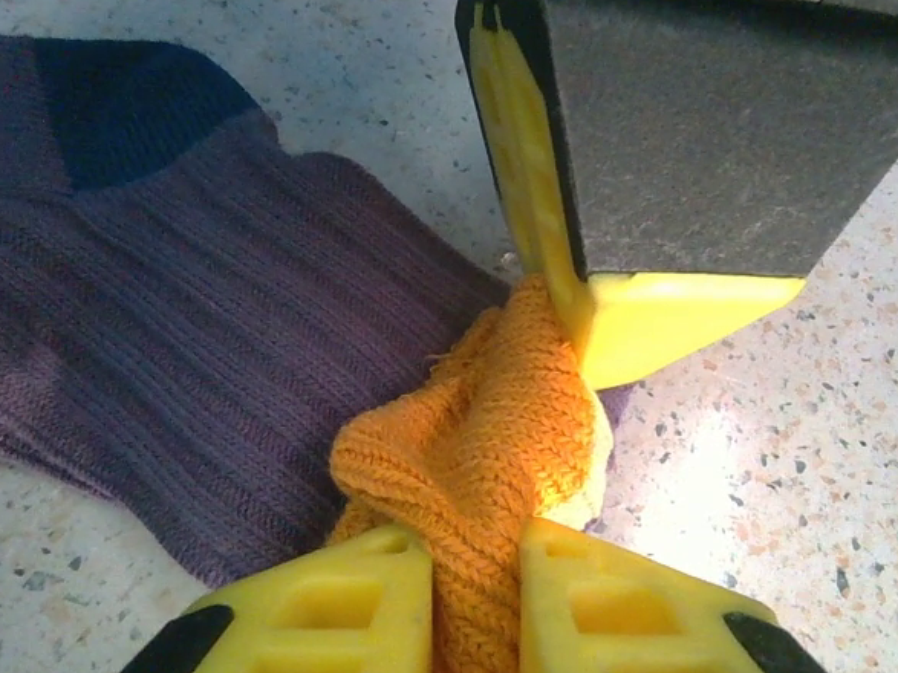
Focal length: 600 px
Question: If something struck the purple leg @ (x=208, y=363) on its left as seen in the photo, would the purple leg @ (x=208, y=363) move toward the edge or the middle of the frame?
a) the edge b) the middle
Answer: b

Question: Assuming x increases rightward, does the purple leg @ (x=208, y=363) have a smaller x-coordinate than the image's centre pixel?
a) yes b) no
Answer: a

